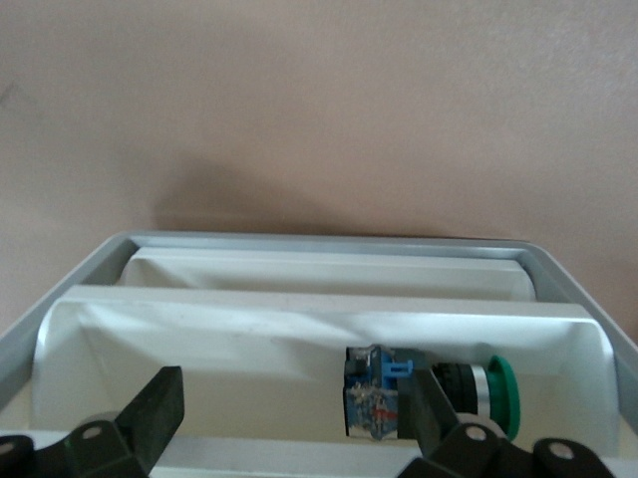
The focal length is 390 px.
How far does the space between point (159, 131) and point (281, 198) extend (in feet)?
0.280

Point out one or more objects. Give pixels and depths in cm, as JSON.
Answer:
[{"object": "drawer", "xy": [299, 319], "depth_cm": 18.1}, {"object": "green-capped button", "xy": [469, 393], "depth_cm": 17.3}]

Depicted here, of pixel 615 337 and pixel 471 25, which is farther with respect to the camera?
pixel 471 25

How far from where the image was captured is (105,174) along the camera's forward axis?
25.6cm

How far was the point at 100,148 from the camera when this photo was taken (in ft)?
0.810

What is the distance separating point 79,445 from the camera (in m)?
0.100

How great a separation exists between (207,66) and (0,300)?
273 millimetres

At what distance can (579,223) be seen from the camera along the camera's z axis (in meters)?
0.241

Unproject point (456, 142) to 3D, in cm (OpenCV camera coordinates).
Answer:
(7.8, -5.8, 22.4)

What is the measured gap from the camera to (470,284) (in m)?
0.236

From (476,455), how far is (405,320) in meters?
0.084

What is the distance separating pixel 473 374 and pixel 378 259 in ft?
0.298

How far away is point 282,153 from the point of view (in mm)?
237

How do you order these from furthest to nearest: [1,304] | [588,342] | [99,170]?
[1,304]
[99,170]
[588,342]

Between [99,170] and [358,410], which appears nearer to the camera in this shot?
[358,410]

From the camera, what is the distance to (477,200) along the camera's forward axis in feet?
0.789

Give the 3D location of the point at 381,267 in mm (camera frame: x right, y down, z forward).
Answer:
(37, 15, 240)

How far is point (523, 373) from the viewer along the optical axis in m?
0.188
